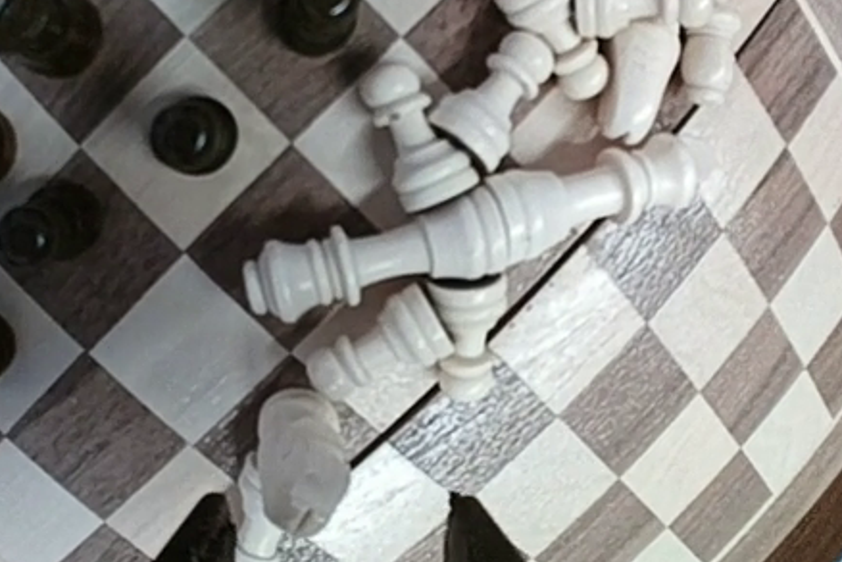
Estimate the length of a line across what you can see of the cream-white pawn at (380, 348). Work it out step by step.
Physical size ≈ 2.7 cm
Endpoints: (314, 387), (437, 316)
Size in the image = √((437 − 314)² + (387 − 316)²) = 142 px
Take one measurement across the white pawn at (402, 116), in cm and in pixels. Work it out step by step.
Physical size ≈ 2.7 cm
Endpoints: (378, 67), (445, 201)
Size in the image = √((445 − 378)² + (201 − 67)²) = 150 px
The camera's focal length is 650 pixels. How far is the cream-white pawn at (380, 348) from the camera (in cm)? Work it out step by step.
Depth = focal length × physical size / size in the image = 650 × 2.7 / 142 = 12.4 cm
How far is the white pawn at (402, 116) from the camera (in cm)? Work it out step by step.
Depth = focal length × physical size / size in the image = 650 × 2.7 / 150 = 11.7 cm
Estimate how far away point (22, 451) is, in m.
0.13
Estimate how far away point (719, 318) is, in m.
0.14
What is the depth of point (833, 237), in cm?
14.6
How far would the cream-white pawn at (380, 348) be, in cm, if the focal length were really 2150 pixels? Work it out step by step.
Depth = focal length × physical size / size in the image = 2150 × 2.7 / 142 = 40.9 cm
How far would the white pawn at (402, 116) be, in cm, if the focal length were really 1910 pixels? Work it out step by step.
Depth = focal length × physical size / size in the image = 1910 × 2.7 / 150 = 34.4 cm
